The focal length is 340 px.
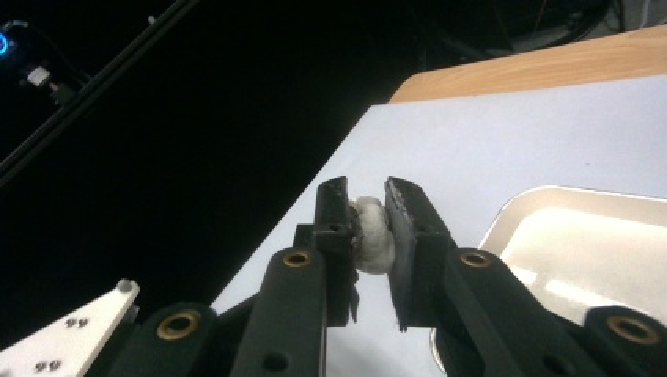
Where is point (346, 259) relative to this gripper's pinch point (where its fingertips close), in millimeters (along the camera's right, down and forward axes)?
(-6, 10, -34)

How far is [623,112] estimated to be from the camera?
0.27 metres

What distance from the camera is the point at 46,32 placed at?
0.85 m

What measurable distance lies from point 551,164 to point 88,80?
1036mm

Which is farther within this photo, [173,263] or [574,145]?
[173,263]

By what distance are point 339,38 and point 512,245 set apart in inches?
39.94

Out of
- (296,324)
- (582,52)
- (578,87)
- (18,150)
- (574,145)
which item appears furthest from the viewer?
(18,150)

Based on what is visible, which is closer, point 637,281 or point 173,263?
point 637,281

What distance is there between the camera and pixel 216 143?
3.199 ft

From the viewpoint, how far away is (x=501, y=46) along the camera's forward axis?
52.93 inches

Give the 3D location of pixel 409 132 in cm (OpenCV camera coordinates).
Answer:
(9.9, -7.2, 44.3)

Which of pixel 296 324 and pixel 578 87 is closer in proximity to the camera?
pixel 296 324

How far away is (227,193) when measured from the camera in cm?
100.6

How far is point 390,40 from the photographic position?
1198 millimetres

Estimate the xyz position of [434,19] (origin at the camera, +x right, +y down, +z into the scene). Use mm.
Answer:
(392, -649, 1307)

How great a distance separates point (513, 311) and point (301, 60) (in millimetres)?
1093

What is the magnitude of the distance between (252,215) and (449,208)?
81.9 centimetres

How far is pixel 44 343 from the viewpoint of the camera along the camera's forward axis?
0.534ft

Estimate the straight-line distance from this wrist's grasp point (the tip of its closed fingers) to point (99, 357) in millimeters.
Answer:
151

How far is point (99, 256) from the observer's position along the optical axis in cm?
89.0

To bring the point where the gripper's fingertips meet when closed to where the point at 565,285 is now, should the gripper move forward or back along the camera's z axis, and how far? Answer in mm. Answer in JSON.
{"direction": "forward", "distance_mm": 99}

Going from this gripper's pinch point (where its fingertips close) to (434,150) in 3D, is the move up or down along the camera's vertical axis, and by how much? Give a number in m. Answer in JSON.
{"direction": "up", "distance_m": 0.050}

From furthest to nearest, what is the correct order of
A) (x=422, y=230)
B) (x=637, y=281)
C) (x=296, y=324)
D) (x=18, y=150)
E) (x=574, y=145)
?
1. (x=18, y=150)
2. (x=574, y=145)
3. (x=637, y=281)
4. (x=422, y=230)
5. (x=296, y=324)

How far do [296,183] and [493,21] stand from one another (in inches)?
37.81

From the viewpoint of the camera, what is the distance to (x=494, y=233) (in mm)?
250

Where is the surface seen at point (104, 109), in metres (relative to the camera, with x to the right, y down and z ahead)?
(-0.581, -0.201, 0.863)

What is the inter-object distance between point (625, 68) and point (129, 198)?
1.01 meters
